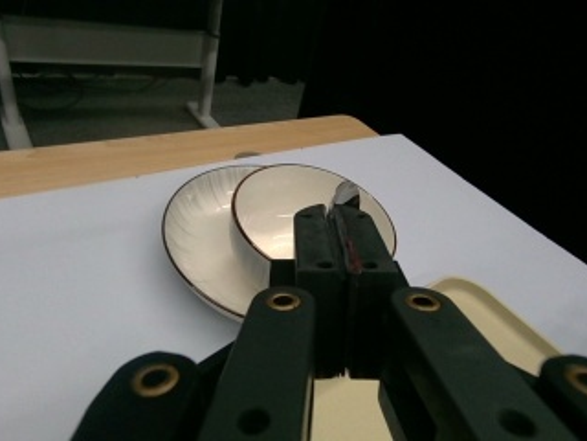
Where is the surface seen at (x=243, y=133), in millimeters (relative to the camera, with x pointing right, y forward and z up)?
(-66, 523, 115)

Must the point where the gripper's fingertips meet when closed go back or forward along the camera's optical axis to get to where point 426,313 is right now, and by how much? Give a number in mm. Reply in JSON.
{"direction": "back", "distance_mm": 45}

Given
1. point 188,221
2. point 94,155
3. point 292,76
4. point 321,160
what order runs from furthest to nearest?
point 292,76
point 321,160
point 94,155
point 188,221

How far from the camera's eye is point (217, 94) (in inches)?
80.45

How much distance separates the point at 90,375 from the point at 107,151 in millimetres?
268

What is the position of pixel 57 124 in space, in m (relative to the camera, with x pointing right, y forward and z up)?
(-0.915, 1.528, 0.374)

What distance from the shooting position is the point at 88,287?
0.879ft

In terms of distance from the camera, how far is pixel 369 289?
80 mm

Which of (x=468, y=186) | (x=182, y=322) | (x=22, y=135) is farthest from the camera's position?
(x=22, y=135)

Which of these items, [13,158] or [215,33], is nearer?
[13,158]

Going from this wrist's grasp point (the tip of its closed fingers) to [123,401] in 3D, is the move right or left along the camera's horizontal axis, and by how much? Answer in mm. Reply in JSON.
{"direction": "left", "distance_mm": 31}

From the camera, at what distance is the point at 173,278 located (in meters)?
0.292

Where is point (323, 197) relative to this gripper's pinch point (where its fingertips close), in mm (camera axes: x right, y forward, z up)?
(15, 202, 26)

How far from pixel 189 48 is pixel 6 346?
1.667 metres

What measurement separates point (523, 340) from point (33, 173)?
45.7 centimetres

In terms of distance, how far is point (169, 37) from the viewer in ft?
5.235

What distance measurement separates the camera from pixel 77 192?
335 millimetres

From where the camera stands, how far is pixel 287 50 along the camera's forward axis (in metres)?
2.149

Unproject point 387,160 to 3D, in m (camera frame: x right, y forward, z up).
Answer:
(0.123, 0.521, 0.078)

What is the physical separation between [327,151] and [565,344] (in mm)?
312

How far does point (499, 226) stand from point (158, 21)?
5.109ft

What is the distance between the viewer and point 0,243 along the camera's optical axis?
275 millimetres

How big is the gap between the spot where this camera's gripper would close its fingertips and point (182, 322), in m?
0.184

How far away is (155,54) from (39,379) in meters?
1.643

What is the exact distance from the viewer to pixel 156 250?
30.8 centimetres

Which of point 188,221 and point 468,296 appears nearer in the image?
point 188,221

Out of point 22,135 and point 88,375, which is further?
point 22,135
